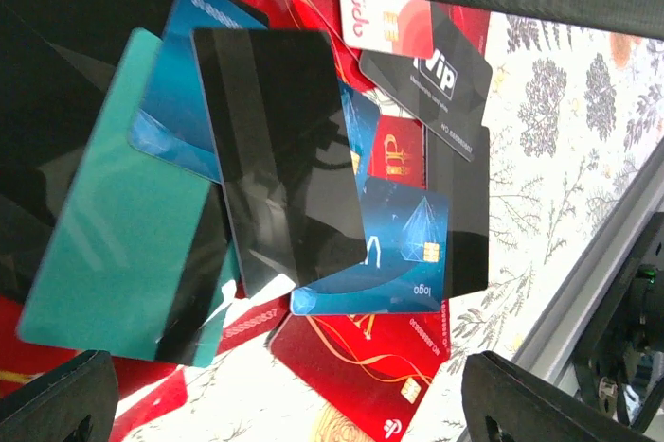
If depth is the z coordinate along the optical axis, pointing away from the lens, is the depth of the teal card at pixel (132, 295) higher than that of the blue VIP card at pixel (391, 284)?
[A] no
[B] yes
[A] no
Would the teal card at pixel (132, 295) be in the half of this photo touching the neighbouring image if the neighbour went on the right?
[A] no
[B] yes
[A] no
Scanning the picture left to right like English text, which would you reach first, the teal card at pixel (132, 295) or the blue VIP card at pixel (391, 284)?
[A] the blue VIP card
[B] the teal card
[B] the teal card
